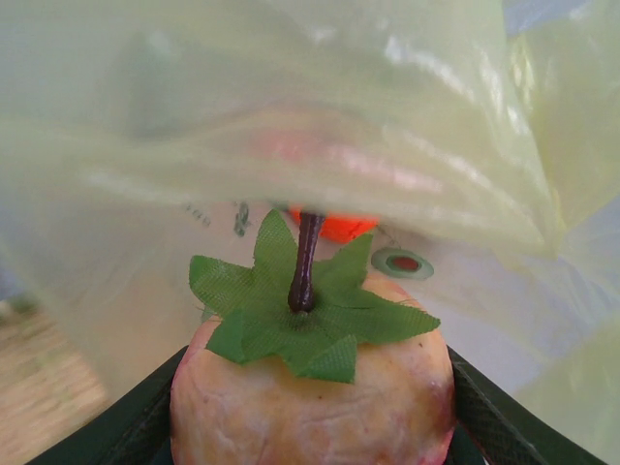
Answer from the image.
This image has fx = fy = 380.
Check whether the distance from the camera to the point at (413, 265) is below 40cm. Answer: yep
What's the range from the camera to the pale reddish apple at (310, 387)? Answer: 6.8cm
distance the point at (50, 89) and the pale reddish apple at (310, 387) Answer: 22.3cm
Range to the point at (50, 89)? Answer: 20.4cm
Depth to the point at (541, 317), please. Answer: 36.2cm
Camera-to-point at (336, 359) range? Answer: 6.8cm
